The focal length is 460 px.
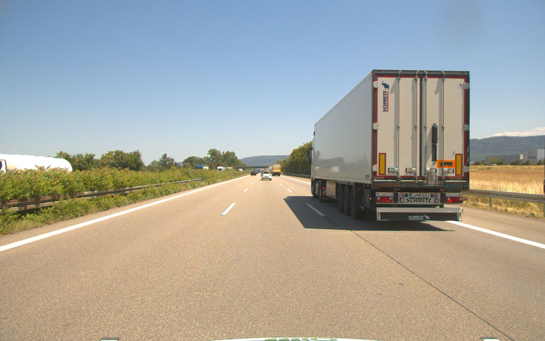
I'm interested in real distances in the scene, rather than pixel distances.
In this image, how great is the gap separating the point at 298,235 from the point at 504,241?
4.60 metres

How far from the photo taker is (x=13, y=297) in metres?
5.53

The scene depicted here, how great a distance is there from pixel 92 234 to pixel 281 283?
639cm

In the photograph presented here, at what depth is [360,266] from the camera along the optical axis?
7.34 m

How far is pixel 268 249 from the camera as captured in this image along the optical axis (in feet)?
29.4

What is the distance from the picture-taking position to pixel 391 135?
11.1 meters

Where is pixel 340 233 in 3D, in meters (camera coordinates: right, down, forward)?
(1.58, 1.55, 11.32)

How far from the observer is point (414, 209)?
12684mm

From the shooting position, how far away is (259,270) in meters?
7.08

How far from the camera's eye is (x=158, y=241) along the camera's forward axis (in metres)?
9.92

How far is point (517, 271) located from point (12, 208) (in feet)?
37.2

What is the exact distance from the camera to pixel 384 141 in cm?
1097

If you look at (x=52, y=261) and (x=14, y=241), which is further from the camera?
(x=14, y=241)

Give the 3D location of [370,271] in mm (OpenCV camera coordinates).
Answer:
(1430, 1518, 7031)

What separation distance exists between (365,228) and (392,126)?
2.91m

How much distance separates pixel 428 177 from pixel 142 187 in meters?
17.3

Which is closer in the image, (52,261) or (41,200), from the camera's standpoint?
(52,261)

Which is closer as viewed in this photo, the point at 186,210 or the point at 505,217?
the point at 505,217

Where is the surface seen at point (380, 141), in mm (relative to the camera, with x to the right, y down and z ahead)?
(2554, -610, 11345)

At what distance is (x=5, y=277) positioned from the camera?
650 centimetres

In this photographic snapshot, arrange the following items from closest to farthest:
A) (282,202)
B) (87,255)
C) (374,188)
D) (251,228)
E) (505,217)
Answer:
(87,255) → (251,228) → (374,188) → (505,217) → (282,202)

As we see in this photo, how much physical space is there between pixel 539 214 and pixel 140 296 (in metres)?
16.1

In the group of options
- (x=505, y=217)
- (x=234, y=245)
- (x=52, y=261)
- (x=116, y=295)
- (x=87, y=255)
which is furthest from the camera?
(x=505, y=217)
